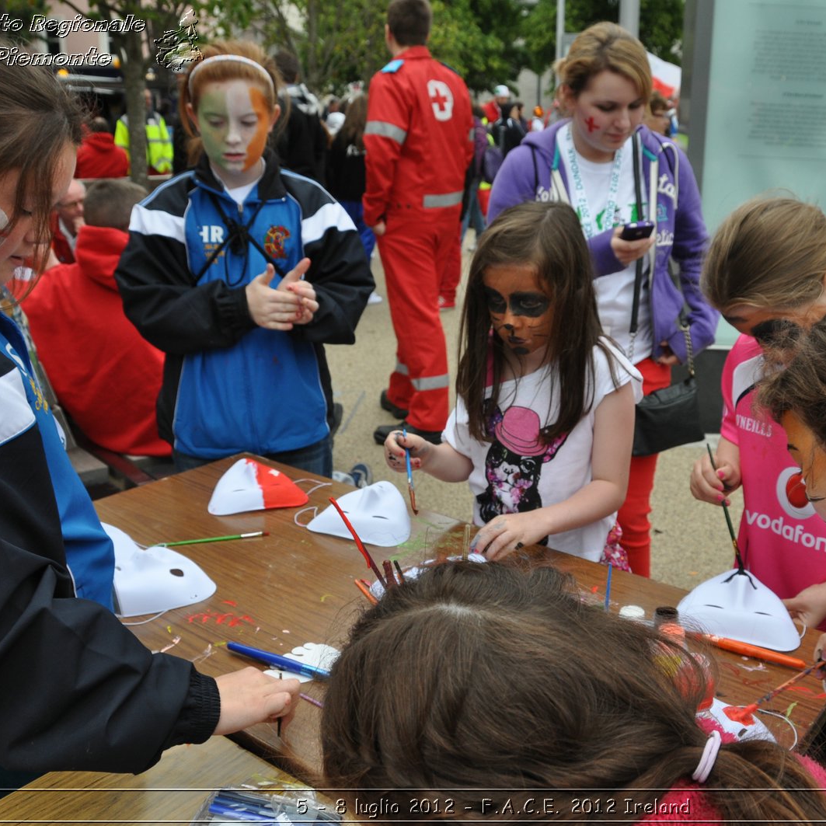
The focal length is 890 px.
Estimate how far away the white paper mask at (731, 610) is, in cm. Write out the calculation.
Edge pixels: (676, 607), (800, 639)
True size across the line of sight ≈ 24.3 cm
Apparent size = √((800 - 676)² + (639 - 607)²) = 128 px
Distance from the camera = focal length · true size / apparent size = 890 · 24.3 / 128 = 169.0 cm
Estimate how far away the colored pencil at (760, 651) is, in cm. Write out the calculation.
Edge pixels: (703, 637), (806, 665)
True size across the line of sight ≈ 19.7 cm
Apparent size = √((806 - 703)² + (665 - 637)²) = 107 px
Distance from the camera = focal length · true size / apparent size = 890 · 19.7 / 107 = 163.9 cm
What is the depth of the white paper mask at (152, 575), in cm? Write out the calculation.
Edge pixels: (113, 583), (215, 583)
True size across the line of sight ≈ 20.5 cm
Apparent size = 215 - 113 = 102 px
Distance from the camera = focal length · true size / apparent size = 890 · 20.5 / 102 = 178.9 cm
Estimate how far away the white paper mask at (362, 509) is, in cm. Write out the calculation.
Edge pixels: (307, 528), (401, 494)
True size across the line of sight ≈ 23.5 cm
Apparent size = √((401 - 307)² + (528 - 494)²) = 100 px
Distance from the camera = focal length · true size / apparent size = 890 · 23.5 / 100 = 209.2 cm
